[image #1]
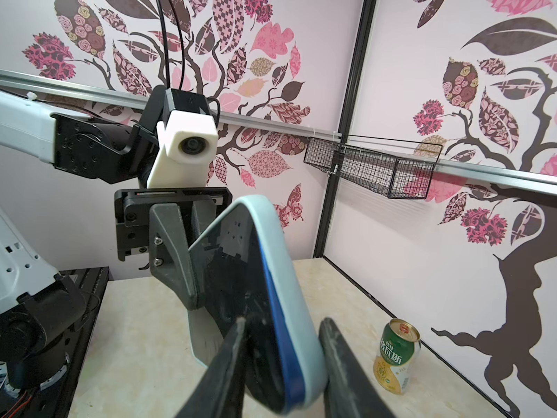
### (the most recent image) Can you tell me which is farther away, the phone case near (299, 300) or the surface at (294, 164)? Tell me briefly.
It's the surface at (294, 164).

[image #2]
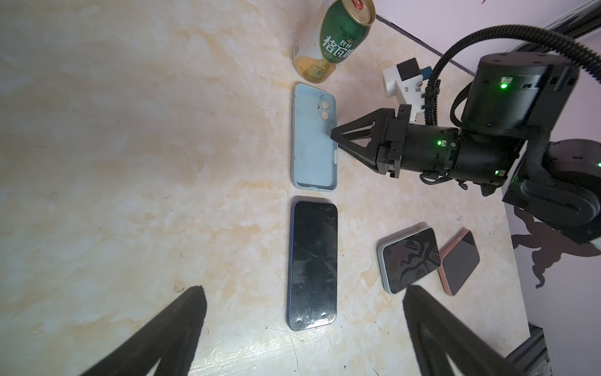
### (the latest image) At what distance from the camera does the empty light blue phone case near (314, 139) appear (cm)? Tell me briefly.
It's 32.0 cm away.

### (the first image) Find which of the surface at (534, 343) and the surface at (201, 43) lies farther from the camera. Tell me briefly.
The surface at (201, 43), it's more distant.

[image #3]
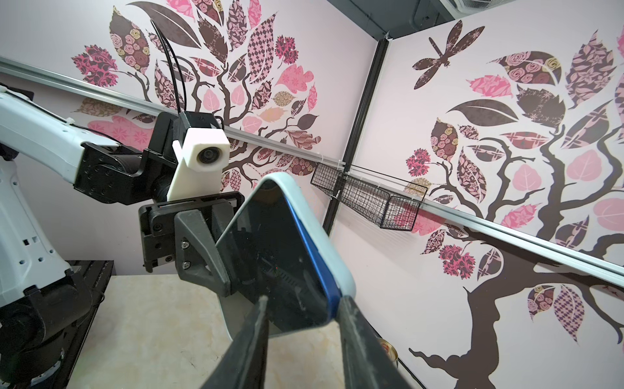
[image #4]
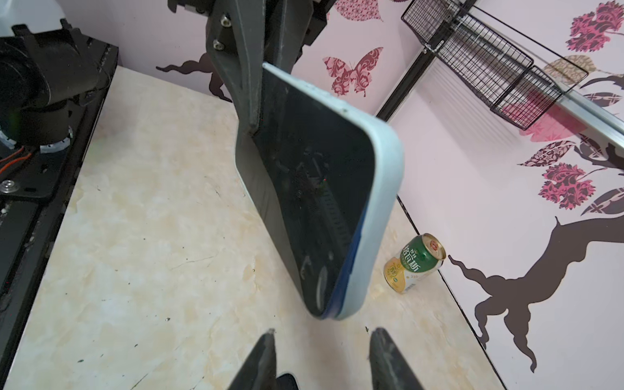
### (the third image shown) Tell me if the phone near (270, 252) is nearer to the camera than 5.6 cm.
nope

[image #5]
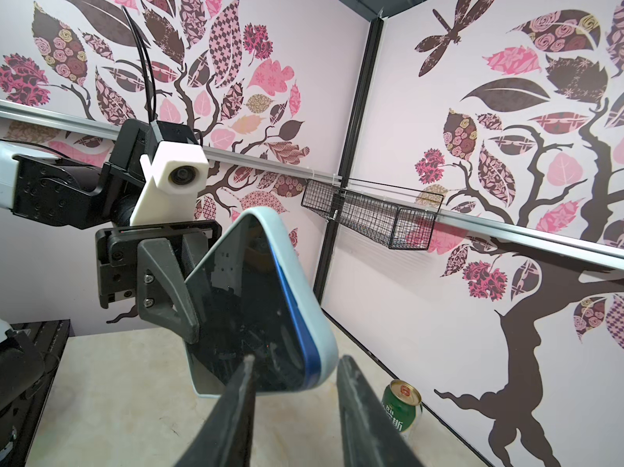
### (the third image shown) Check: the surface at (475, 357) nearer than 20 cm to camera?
nope

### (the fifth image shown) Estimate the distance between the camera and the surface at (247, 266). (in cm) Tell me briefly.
Maybe 12.0 cm.

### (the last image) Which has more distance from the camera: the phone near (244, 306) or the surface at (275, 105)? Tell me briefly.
It would be the surface at (275, 105).

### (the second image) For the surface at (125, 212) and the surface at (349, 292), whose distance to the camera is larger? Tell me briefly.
It's the surface at (349, 292).

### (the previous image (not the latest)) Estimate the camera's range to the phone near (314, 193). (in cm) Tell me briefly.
Approximately 10.5 cm.

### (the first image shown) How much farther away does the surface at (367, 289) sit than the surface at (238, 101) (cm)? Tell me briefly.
The surface at (367, 289) is 10.6 cm farther back.

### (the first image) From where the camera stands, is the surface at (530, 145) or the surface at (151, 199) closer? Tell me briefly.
Going with the surface at (151, 199).

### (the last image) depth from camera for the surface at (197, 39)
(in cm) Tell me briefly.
I'd say 60.1 cm.

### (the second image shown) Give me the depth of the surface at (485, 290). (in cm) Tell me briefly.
It's about 47.9 cm away.

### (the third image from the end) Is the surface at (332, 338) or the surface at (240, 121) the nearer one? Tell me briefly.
It looks like the surface at (332, 338) is nearer.

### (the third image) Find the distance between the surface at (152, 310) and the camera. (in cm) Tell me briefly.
About 51.9 cm.

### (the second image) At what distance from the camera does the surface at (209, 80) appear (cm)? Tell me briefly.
Maybe 25.9 cm.

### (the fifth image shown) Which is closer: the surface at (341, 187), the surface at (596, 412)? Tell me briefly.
I'd say the surface at (596, 412).

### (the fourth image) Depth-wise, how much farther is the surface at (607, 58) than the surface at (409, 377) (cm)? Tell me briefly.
by 41.0 cm

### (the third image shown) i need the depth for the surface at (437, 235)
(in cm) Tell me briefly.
Around 63.1 cm.

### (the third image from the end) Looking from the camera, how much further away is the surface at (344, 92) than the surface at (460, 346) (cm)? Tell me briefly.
That's about 33.5 cm.

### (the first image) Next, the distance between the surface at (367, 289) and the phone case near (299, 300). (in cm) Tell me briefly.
My estimate is 81.3 cm.

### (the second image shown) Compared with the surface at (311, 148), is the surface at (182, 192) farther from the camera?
nope

